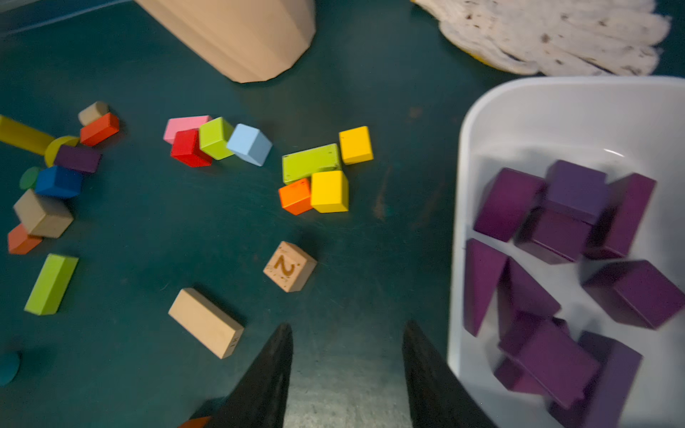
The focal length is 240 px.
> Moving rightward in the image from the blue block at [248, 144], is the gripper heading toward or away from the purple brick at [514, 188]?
toward
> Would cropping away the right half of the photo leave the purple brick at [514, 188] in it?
no
